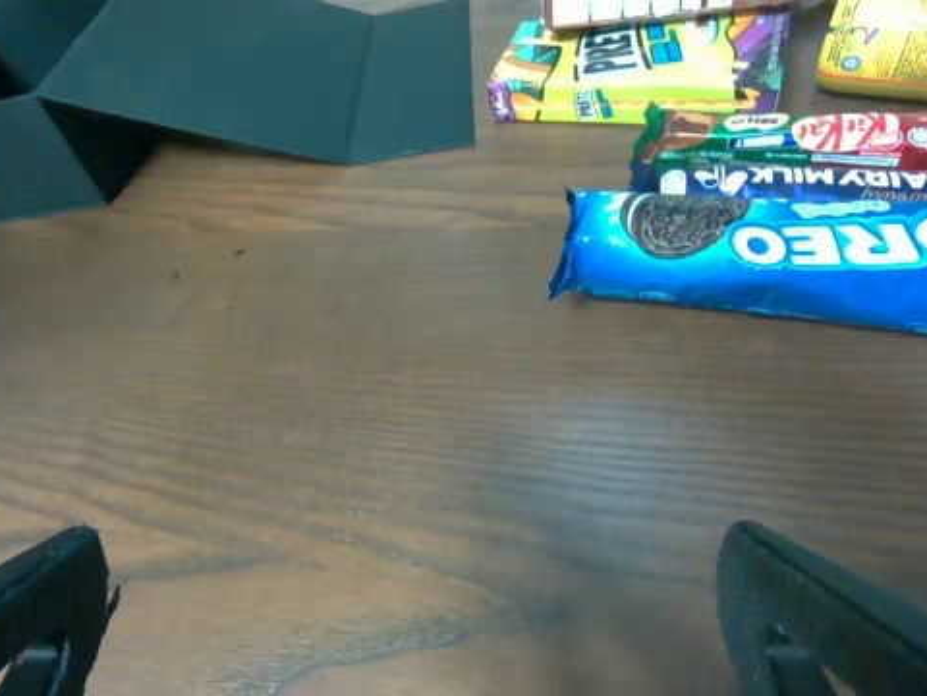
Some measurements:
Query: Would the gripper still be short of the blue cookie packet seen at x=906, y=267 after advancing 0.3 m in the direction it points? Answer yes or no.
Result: no
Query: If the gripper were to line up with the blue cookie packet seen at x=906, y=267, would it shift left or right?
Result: right
